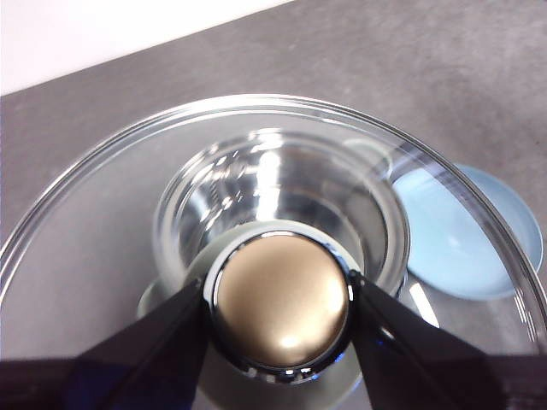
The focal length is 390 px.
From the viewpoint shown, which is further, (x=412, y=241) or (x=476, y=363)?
(x=412, y=241)

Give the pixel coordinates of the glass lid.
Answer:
[103, 222]

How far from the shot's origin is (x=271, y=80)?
692mm

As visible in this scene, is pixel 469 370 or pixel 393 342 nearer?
pixel 469 370

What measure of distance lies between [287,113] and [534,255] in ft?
1.451

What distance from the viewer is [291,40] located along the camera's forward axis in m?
0.760

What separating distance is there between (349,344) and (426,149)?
0.113m

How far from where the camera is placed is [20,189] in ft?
1.814

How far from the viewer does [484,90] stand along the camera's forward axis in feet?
2.257

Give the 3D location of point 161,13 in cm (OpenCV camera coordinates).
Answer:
(-21.4, -34.7, 70.3)

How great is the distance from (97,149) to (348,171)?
0.443 feet

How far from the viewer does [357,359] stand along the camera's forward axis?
11.7 centimetres

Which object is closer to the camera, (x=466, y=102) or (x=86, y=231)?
(x=86, y=231)

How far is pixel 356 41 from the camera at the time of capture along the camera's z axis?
2.499ft

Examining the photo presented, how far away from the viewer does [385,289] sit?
290 millimetres

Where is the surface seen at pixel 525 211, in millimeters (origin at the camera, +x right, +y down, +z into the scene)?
(328, 8, 523)

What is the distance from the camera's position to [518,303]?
16.6 centimetres

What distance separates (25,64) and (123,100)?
164 millimetres
